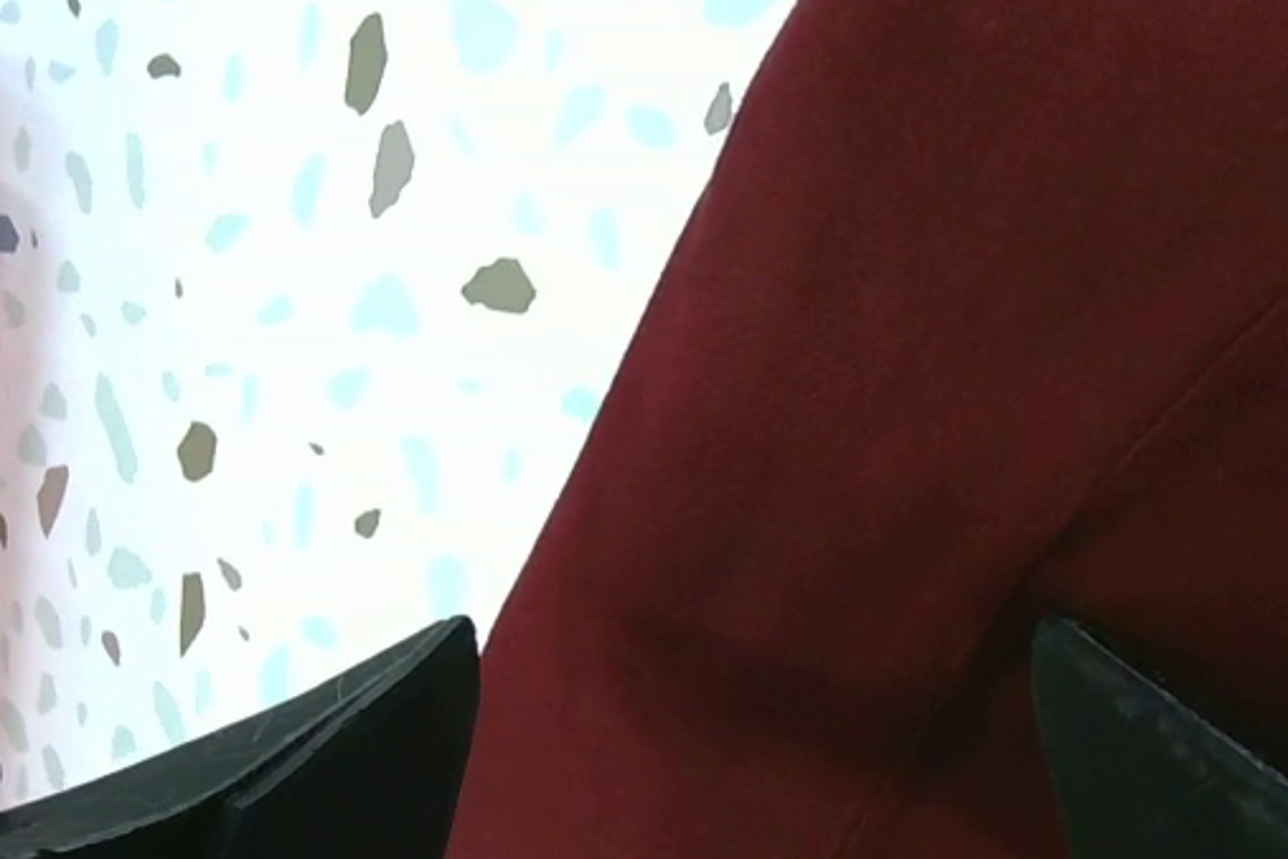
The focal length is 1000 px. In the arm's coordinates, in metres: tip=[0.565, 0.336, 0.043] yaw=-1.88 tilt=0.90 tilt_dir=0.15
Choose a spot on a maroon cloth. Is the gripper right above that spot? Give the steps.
Maroon cloth: at (1108, 283)
Spot straight below the gripper: (779, 625)
Gap right in the image ~ 0.048 m
Gap up in the image ~ 0.050 m
Image right, in the arm's axes = (cos(yaw), sin(yaw)) = (cos(-1.88), sin(-1.88)) = (-0.304, -0.953)
Image up, in the arm's axes = (-sin(yaw), cos(yaw)) = (0.953, -0.304)
Move = gap right * image right + gap up * image up = 0.048 * (-0.304, -0.953) + 0.050 * (0.953, -0.304) = (0.033, -0.061) m
New position = tip + move = (0.565, 0.336) + (0.033, -0.061) = (0.598, 0.275) m
Length of the move = sqrt(0.033**2 + (-0.061)**2) = 0.069 m
Lined up (within 0.02 m)? 0.069 >= 0.02, so no
